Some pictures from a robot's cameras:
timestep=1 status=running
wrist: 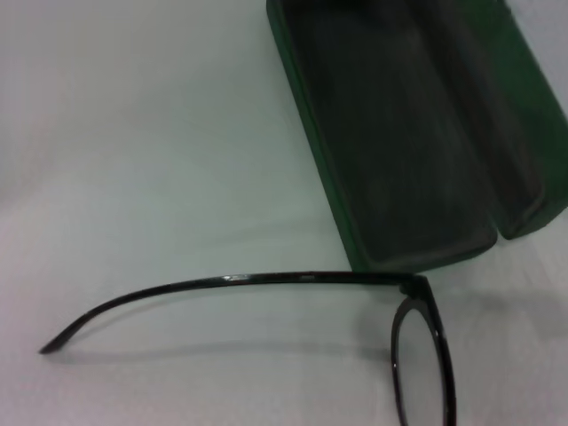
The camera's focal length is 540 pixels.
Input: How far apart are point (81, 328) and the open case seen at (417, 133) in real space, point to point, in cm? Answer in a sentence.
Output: From point (81, 328) to the open case seen at (417, 133) it is 17.4 centimetres.
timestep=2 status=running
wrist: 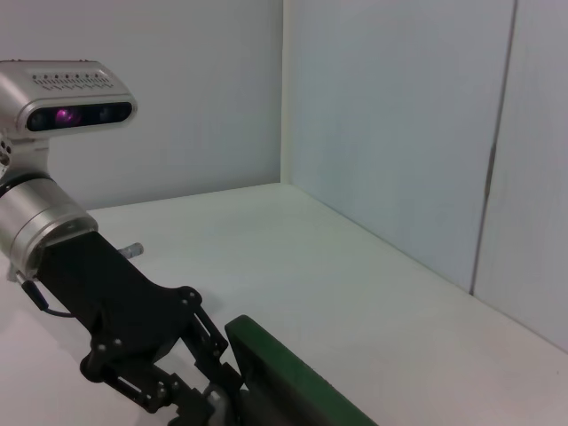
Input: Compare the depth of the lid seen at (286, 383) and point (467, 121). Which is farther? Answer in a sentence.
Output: From the camera's viewpoint, the farther of the lid seen at (286, 383) and point (467, 121) is point (467, 121).
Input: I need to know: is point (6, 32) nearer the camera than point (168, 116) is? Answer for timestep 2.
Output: yes
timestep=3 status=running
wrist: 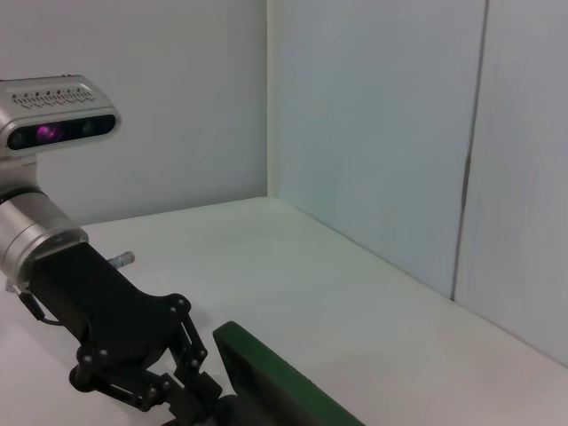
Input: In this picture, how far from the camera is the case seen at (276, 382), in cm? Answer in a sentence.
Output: The distance between the lens and the case seen at (276, 382) is 33.4 centimetres.
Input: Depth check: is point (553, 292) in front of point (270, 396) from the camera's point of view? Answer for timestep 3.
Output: no
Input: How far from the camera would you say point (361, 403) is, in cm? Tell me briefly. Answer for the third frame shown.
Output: Point (361, 403) lies at roughly 41.6 centimetres from the camera.
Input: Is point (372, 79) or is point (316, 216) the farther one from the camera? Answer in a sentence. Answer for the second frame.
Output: When point (372, 79) and point (316, 216) are compared by camera distance, the farther is point (316, 216).
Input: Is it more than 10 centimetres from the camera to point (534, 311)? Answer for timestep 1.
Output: yes
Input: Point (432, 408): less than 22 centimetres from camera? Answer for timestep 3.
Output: no
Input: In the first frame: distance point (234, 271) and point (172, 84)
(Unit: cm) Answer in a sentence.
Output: The direct distance between point (234, 271) and point (172, 84) works out to 9.3 centimetres.
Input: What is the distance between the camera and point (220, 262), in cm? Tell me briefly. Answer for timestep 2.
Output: Point (220, 262) has a depth from the camera of 58.6 centimetres.
